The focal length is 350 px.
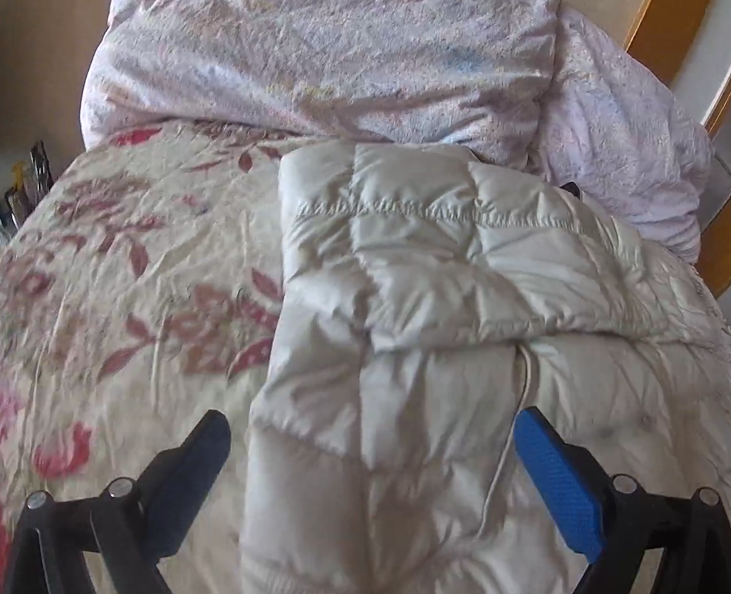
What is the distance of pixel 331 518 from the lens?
11.8 cm

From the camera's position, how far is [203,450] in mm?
84

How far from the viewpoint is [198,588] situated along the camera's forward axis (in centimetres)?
10.3

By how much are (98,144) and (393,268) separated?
397mm

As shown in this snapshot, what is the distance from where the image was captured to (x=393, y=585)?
0.342ft

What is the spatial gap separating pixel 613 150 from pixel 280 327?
0.566 meters

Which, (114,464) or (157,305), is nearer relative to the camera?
(114,464)

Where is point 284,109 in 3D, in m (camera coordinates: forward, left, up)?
(0.351, 0.092, 0.215)

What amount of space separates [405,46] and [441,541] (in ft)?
1.529

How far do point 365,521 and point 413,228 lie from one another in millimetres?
166

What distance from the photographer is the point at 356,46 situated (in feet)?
1.119

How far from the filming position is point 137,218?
9.33 inches

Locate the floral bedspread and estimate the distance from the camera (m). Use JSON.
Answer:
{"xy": [109, 298], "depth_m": 0.187}

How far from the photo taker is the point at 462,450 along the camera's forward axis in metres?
0.151

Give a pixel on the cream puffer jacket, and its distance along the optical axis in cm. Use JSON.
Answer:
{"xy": [433, 373], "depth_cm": 17.1}

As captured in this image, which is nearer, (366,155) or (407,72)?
(366,155)

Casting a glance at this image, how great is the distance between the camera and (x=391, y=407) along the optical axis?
6.22 inches

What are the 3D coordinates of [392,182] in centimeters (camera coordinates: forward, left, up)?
(23.2, -1.8, 7.9)

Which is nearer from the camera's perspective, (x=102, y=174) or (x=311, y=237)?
(x=311, y=237)
